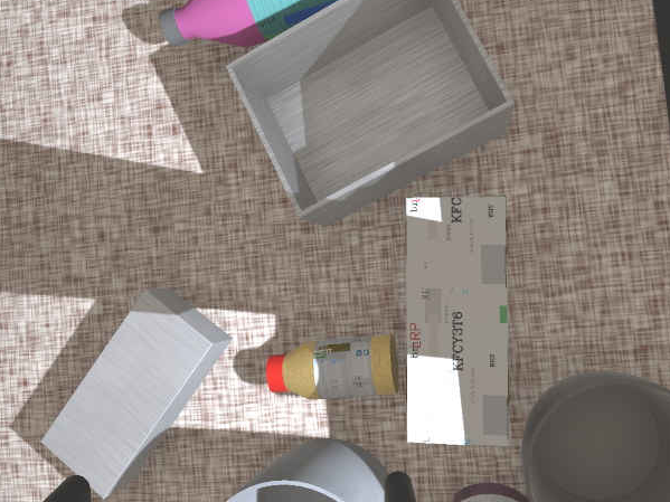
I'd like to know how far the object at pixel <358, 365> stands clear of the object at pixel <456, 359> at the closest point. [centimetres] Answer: About 1.5cm.
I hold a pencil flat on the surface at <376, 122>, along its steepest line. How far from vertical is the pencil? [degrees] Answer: About 90 deg.
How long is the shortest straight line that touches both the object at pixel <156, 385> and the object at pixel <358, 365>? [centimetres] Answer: About 4.3cm.
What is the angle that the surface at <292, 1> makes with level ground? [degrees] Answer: About 46 deg.
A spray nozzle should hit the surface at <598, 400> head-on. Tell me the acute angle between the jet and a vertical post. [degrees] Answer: About 0 deg.
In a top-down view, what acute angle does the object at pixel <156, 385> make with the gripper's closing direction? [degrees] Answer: About 53 deg.
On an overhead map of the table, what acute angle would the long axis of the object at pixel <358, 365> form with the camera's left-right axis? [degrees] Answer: About 6 deg.
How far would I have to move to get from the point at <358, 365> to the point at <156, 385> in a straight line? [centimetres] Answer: About 16.8cm.
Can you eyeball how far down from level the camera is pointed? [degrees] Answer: About 78 deg.
